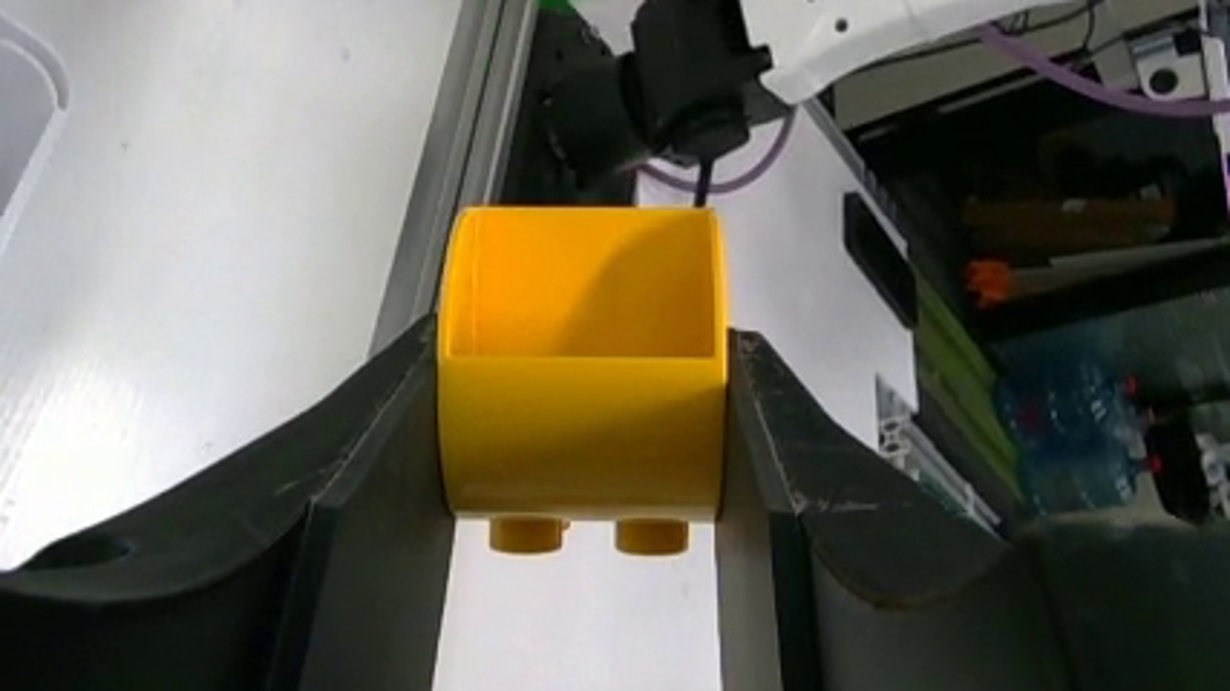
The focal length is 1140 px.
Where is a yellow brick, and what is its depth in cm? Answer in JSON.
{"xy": [580, 384], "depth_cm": 12.0}
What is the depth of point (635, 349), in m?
0.134
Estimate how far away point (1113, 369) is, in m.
4.139
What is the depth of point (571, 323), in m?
0.135
